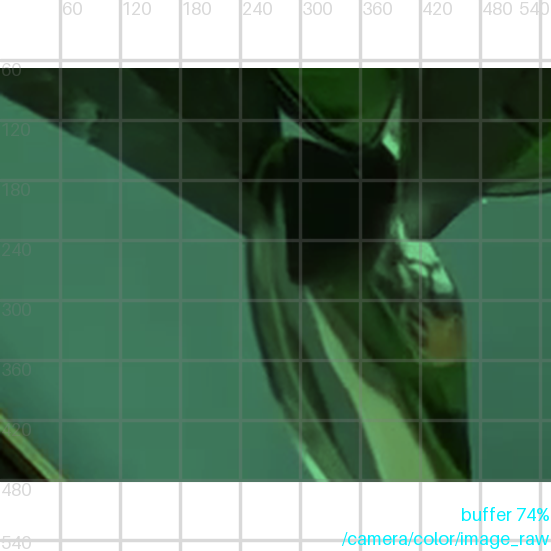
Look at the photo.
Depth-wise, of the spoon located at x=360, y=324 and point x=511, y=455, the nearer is the spoon located at x=360, y=324.
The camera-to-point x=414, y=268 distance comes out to 11.4 centimeters.
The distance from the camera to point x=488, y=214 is 24.0 centimeters.
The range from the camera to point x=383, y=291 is 10.4 centimeters.
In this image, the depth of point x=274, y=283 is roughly 9.7 centimeters.
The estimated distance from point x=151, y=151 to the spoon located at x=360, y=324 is 3.4 centimeters.
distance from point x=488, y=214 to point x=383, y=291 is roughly 14.6 centimeters
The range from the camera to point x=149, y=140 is 7.8 centimeters.
